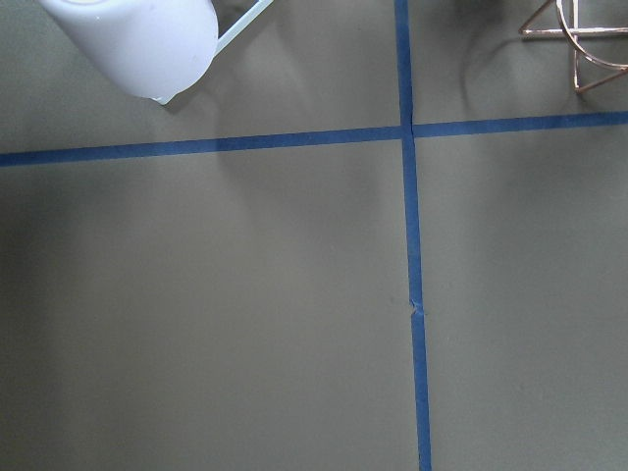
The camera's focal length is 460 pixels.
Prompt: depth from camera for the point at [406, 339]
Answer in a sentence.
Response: In camera coordinates, the point at [406, 339] has a depth of 353 mm.

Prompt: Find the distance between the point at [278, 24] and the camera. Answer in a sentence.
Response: The point at [278, 24] sits 340 mm from the camera.

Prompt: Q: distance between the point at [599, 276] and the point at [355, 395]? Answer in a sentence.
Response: The point at [599, 276] and the point at [355, 395] are 208 mm apart.

